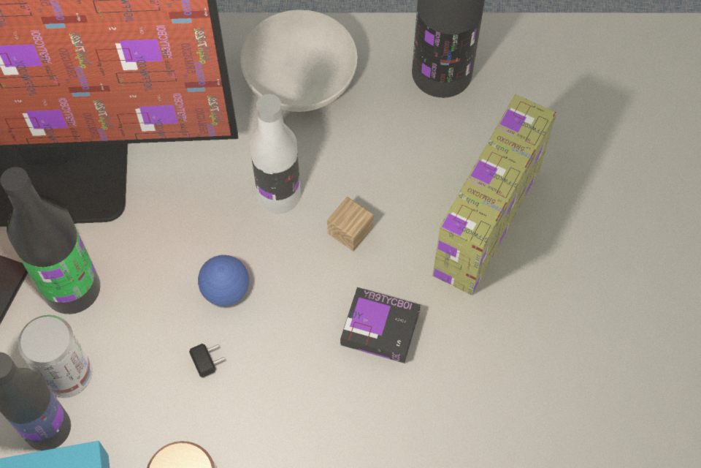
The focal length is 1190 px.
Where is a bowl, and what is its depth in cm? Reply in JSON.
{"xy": [299, 59], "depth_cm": 173.1}
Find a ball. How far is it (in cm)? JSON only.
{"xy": [223, 280], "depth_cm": 151.2}
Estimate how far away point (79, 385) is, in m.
1.495
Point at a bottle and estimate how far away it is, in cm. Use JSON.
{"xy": [50, 246], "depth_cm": 139.2}
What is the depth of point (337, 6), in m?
2.629
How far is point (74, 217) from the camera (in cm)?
161.2
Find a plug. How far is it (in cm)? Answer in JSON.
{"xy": [204, 359], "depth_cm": 151.5}
